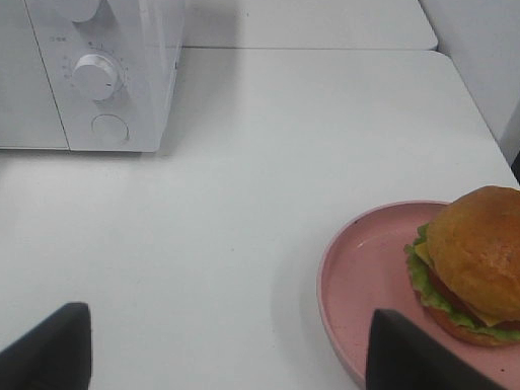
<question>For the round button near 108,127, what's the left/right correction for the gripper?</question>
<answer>Left 4.4 in</answer>
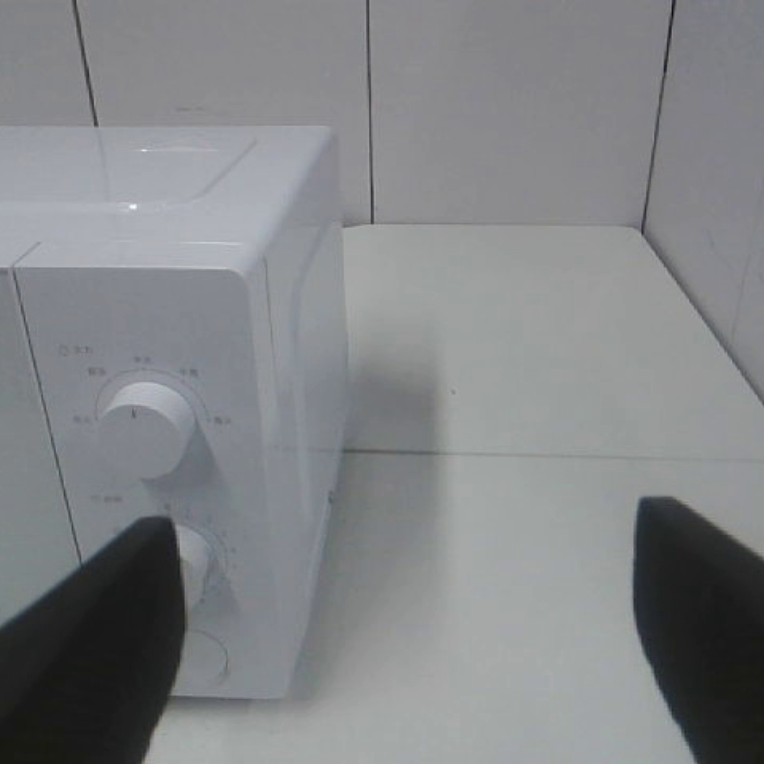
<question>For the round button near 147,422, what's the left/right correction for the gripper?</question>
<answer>Left 3.7 in</answer>
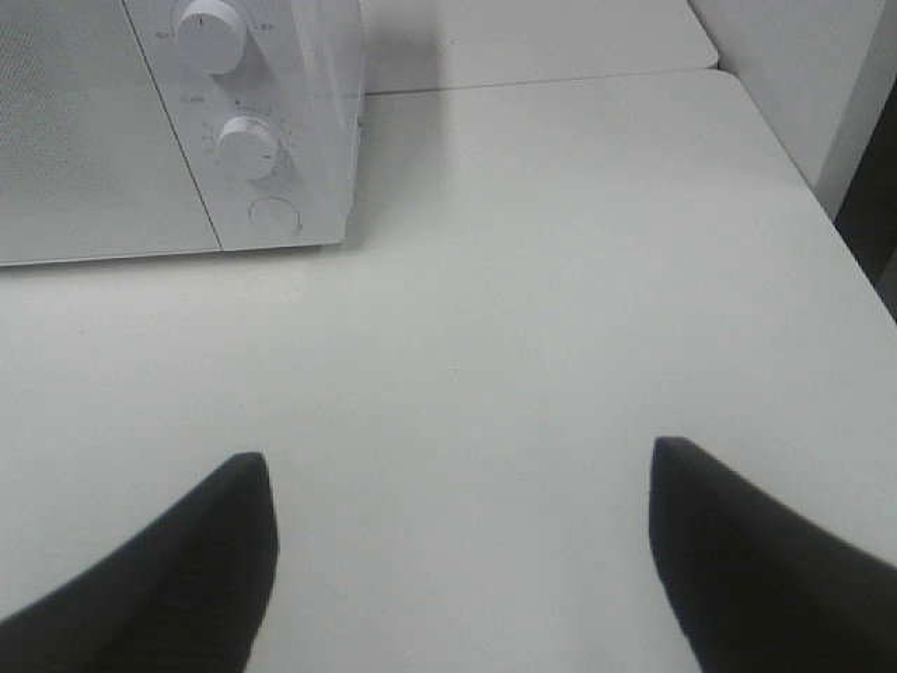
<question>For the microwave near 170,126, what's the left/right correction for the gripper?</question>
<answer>Left 6.4 in</answer>
